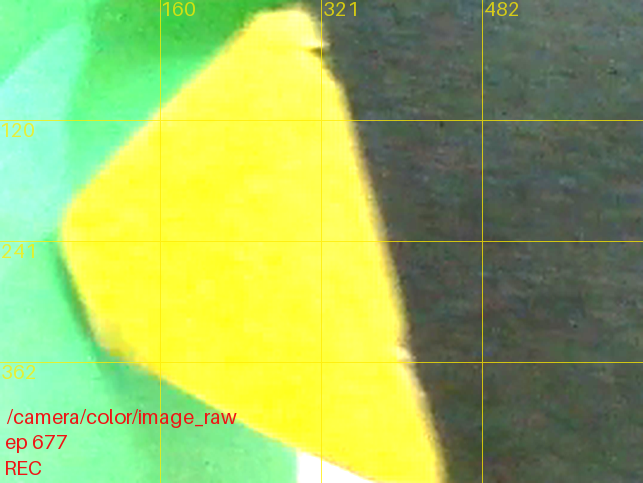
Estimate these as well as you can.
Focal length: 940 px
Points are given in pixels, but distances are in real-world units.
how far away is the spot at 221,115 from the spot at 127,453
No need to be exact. Around 4 centimeters
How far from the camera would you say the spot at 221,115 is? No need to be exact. Around 7 centimeters
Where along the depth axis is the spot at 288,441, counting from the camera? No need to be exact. Around 7 centimeters
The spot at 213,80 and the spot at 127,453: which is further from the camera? The spot at 127,453
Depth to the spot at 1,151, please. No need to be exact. Around 9 centimeters
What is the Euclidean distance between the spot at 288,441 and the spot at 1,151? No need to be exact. Around 4 centimeters
